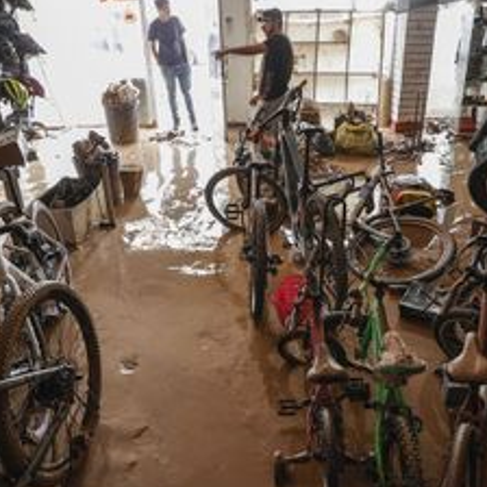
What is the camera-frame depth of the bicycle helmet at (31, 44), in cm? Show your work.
Edge pixels: (16, 33), (38, 56)
Actual size across the line of sight ≈ 23.5 cm
Apparent size = √((38 - 16)² + (56 - 33)²) = 32 px
Focal length ≈ 470 px
Distance = focal length · actual size / apparent size = 470 · 23.5 / 32 = 345.2 cm
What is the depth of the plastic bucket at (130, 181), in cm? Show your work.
Edge pixels: (129, 165), (130, 202)
Actual size across the line of sight ≈ 39.5 cm
Apparent size = √((130 - 129)² + (202 - 165)²) = 37 px
Distance = focal length · actual size / apparent size = 470 · 39.5 / 37 = 501.8 cm
